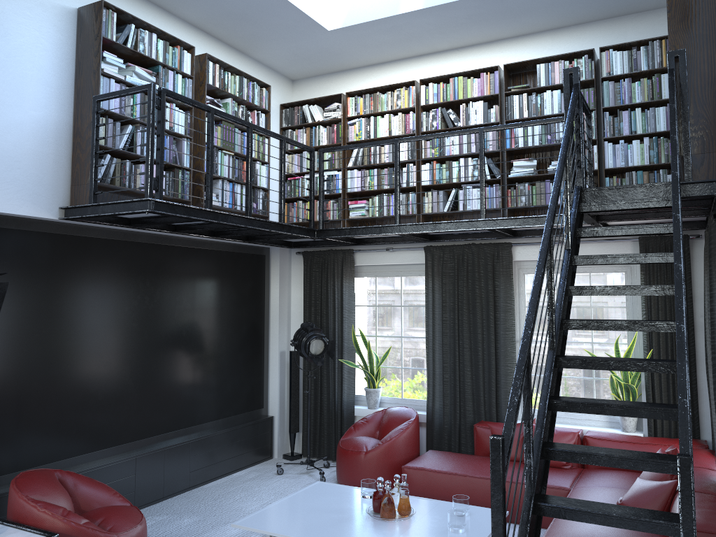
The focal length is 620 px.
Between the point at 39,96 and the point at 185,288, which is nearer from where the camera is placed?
the point at 39,96

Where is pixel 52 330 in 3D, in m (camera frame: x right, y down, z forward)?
(-2.36, 0.67, 4.79)

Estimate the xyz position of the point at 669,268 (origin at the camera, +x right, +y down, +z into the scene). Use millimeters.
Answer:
(2774, 224, 5518)

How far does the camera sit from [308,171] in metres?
7.16

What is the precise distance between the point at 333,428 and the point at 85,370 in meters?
2.90

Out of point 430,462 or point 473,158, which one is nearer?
point 430,462

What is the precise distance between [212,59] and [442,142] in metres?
2.45

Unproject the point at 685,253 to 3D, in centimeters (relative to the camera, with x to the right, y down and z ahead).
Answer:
(290, 9, 548)

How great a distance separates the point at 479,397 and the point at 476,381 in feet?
0.52

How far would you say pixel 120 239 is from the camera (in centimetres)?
540

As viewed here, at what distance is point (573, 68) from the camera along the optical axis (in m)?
4.12

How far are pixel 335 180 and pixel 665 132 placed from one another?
334 centimetres

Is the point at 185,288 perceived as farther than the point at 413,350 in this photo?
No

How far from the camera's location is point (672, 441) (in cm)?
520

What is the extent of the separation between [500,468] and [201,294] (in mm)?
4701

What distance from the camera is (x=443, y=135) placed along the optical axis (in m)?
5.72

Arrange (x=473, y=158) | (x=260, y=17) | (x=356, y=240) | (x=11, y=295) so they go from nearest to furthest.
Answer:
(x=11, y=295) → (x=260, y=17) → (x=473, y=158) → (x=356, y=240)

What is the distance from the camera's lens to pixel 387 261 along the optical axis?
273 inches

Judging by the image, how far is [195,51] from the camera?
6.18 meters

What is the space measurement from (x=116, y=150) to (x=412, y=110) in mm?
3173

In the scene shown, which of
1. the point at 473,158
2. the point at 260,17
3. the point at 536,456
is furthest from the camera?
the point at 473,158

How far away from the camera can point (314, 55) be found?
692cm

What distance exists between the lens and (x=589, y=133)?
5.05 meters
